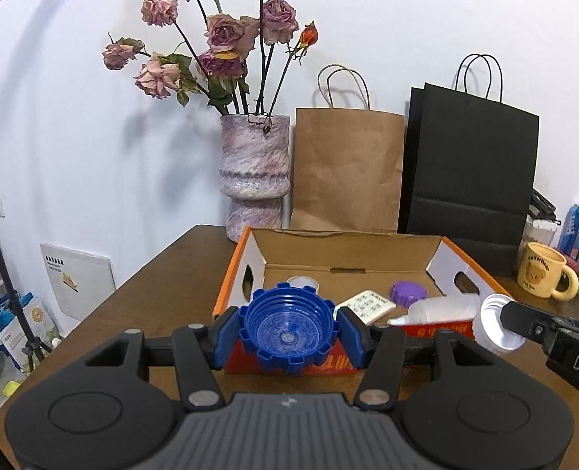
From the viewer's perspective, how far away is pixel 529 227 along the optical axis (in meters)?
0.433

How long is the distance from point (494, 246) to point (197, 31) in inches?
30.02

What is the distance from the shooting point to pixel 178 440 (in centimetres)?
4.2

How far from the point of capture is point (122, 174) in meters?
0.667

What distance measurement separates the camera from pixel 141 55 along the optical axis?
1.797ft

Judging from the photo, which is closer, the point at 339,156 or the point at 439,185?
the point at 439,185

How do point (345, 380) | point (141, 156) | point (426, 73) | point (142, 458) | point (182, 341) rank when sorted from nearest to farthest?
point (142, 458) < point (182, 341) < point (345, 380) < point (426, 73) < point (141, 156)

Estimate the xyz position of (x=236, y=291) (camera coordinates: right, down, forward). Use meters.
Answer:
(-0.056, 0.059, 0.296)

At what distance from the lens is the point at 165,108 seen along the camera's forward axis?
1.933 ft

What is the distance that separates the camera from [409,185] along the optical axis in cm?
47.8

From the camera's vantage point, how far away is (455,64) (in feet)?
1.473

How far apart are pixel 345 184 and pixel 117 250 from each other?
67.5 centimetres

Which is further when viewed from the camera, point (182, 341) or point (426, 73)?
point (426, 73)

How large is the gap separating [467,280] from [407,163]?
239 millimetres

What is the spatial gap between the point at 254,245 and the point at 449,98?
1.331ft

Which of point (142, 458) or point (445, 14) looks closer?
point (142, 458)

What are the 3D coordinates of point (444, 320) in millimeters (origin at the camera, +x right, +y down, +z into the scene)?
(146, 80, 238)

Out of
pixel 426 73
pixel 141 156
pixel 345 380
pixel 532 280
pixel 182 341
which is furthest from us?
pixel 141 156

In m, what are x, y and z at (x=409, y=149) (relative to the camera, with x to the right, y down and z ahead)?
(0.221, -0.160, 0.490)

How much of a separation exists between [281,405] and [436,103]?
499mm

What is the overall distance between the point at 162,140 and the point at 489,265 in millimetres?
759

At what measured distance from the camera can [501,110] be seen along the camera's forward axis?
1.237ft

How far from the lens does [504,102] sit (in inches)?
17.79
